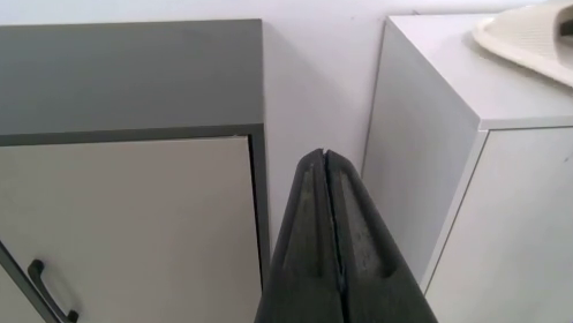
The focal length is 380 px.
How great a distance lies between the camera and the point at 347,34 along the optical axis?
1.701ft

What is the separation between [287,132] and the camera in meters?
0.603

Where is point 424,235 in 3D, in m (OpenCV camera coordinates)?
(0.154, 0.083, 0.408)

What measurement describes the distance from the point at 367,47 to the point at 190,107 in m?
0.316

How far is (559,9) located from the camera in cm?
34.9

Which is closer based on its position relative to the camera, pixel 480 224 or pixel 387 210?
pixel 480 224

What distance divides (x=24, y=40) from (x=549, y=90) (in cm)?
55.2

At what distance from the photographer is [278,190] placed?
675 mm

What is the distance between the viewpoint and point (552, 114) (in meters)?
0.299

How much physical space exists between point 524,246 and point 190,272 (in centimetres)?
35.9

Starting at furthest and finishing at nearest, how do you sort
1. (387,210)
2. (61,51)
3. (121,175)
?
(387,210) → (61,51) → (121,175)

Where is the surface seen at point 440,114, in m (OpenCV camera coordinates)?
(0.149, -0.045, 0.359)

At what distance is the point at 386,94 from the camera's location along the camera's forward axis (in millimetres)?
516

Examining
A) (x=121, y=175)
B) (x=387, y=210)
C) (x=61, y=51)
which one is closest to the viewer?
(x=121, y=175)

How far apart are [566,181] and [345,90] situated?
12.28 inches

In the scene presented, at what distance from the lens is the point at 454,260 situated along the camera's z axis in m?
0.400

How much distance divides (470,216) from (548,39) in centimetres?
17.9

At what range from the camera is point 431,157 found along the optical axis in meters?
0.385

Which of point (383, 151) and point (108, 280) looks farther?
point (383, 151)

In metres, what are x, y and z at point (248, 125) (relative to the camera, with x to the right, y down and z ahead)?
(-0.029, -0.028, 0.290)

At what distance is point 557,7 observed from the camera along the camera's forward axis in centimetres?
35.2

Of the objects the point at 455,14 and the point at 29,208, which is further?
the point at 455,14

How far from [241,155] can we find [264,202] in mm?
58
